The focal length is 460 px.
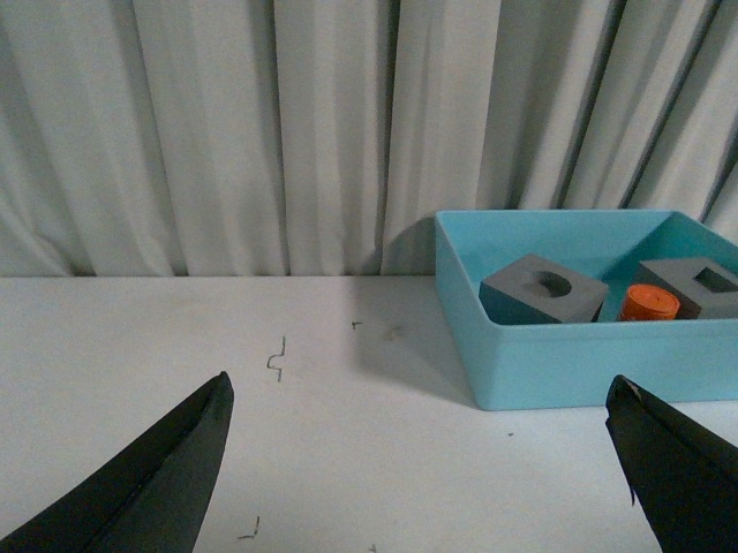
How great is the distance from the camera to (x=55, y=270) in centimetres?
60.0

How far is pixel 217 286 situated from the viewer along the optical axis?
59.6 cm

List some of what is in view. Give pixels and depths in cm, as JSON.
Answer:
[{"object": "blue box", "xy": [554, 360], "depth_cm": 38.2}]

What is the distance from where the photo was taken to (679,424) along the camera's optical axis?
81mm

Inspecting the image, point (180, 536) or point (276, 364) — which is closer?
point (180, 536)

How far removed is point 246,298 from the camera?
0.573 m

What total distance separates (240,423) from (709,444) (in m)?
0.385

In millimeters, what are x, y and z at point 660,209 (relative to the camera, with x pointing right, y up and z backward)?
(371, 95, -581)

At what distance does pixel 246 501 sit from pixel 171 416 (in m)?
0.299

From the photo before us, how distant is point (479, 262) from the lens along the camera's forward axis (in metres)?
0.588

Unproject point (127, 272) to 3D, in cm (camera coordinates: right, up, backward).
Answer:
(-31.8, 1.4, -60.4)

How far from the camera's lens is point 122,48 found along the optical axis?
0.456 metres

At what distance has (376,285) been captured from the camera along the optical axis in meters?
0.604

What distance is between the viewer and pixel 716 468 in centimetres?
7.2

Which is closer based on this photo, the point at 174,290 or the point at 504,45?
the point at 504,45

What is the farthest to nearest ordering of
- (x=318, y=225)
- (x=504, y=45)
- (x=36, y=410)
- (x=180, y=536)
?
(x=318, y=225)
(x=504, y=45)
(x=36, y=410)
(x=180, y=536)

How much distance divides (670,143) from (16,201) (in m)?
0.774

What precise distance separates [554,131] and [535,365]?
0.937ft
